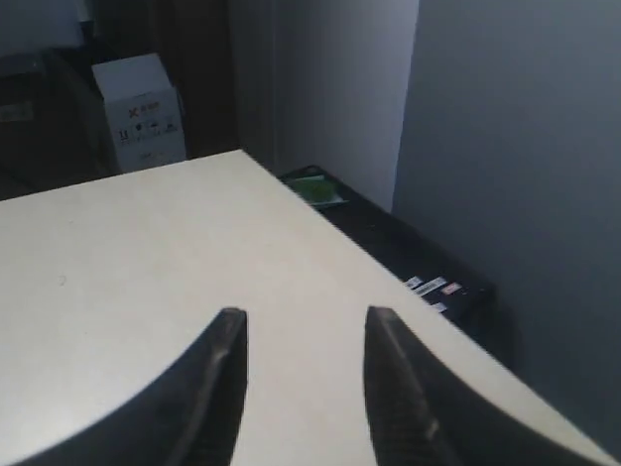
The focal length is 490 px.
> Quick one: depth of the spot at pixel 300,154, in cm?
143.6 cm
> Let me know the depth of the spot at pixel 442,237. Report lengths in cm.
93.9 cm
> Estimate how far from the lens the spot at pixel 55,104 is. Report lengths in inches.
61.5 in
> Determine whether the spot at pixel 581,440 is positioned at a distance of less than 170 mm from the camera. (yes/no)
no
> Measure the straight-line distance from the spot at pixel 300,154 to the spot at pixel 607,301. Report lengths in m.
0.936 m
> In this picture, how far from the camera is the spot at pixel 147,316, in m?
0.491 m
